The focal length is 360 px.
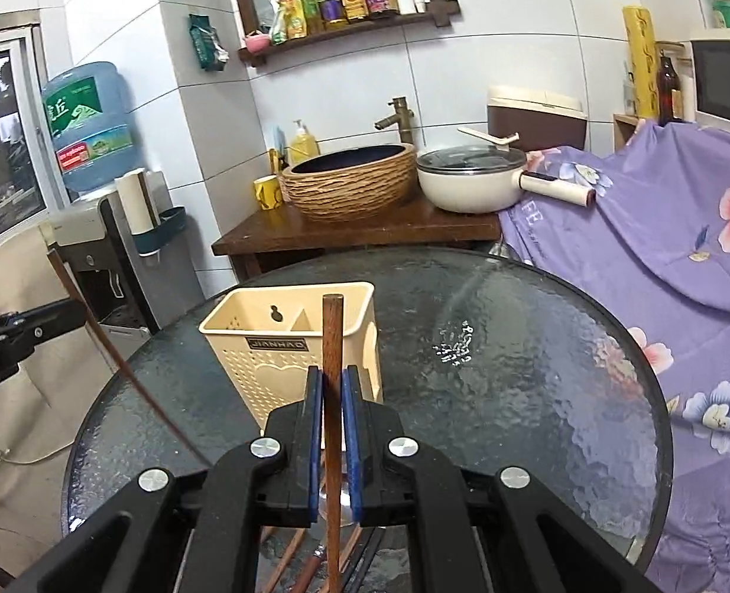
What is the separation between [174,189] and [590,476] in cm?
121.4

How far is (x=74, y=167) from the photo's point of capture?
74.8 centimetres

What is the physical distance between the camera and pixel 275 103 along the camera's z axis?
1.183 m

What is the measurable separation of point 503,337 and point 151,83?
3.716 feet

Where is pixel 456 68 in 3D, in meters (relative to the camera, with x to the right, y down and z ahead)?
(0.316, -0.731, 0.990)

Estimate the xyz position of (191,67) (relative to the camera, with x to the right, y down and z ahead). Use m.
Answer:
(-0.512, -0.696, 0.850)

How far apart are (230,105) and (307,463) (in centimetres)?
127.9

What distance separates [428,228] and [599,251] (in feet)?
1.288

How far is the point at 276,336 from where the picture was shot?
0.892ft

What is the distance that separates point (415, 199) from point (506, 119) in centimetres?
35.3

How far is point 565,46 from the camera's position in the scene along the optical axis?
842 millimetres

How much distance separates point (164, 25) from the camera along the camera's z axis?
707 millimetres

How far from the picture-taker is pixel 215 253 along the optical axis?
1.019 meters

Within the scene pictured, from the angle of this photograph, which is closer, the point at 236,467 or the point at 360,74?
the point at 236,467

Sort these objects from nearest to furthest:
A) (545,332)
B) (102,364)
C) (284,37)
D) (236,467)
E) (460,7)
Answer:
(236,467)
(545,332)
(460,7)
(284,37)
(102,364)

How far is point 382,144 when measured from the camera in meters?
1.190

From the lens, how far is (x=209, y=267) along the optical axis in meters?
1.141

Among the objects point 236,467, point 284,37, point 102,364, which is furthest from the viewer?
point 102,364

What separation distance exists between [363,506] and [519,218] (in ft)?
2.705

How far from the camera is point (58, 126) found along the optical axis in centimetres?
67.4

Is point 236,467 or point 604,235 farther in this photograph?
point 604,235

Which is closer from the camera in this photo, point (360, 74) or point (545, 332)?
point (545, 332)

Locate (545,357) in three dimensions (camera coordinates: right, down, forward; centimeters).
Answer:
(22.4, 7.6, 40.7)
